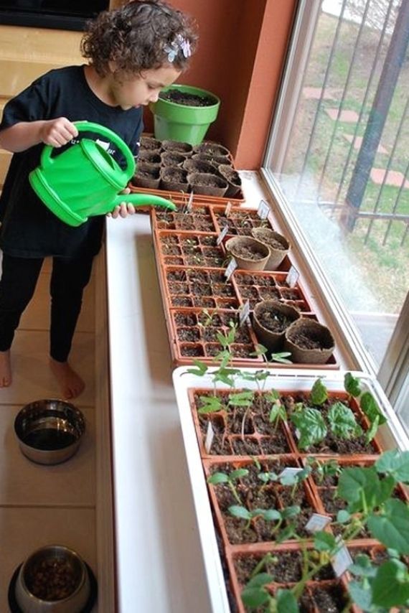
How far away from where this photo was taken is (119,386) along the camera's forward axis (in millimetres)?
1131

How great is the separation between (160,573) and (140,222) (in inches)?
39.3

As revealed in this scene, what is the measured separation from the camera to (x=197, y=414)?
1028mm

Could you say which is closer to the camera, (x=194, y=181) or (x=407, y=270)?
(x=407, y=270)

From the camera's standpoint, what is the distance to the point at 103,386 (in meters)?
1.72

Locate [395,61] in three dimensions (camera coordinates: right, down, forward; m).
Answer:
(0.41, -0.53, 1.34)

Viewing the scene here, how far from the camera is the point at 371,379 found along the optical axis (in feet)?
3.77

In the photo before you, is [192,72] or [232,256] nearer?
[232,256]

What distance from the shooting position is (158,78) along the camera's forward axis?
1.24m

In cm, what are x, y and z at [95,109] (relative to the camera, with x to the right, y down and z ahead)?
(-23, -41, 130)

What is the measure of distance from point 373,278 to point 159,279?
490 millimetres

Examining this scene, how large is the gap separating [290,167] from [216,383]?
1062 millimetres

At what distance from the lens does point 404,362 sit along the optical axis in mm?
1166

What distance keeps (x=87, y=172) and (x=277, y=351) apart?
51 centimetres

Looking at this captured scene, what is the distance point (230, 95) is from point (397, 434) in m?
1.38

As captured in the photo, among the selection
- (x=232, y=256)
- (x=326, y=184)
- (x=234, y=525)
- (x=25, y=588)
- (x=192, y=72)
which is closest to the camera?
(x=234, y=525)

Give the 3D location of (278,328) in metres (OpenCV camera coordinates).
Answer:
(0.15, 0.04, 1.26)

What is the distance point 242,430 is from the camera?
39.7 inches

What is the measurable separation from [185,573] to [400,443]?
0.43m

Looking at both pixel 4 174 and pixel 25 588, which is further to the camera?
pixel 4 174

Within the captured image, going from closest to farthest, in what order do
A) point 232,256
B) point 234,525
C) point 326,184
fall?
point 234,525
point 232,256
point 326,184

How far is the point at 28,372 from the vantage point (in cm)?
187

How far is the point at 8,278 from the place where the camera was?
1526mm
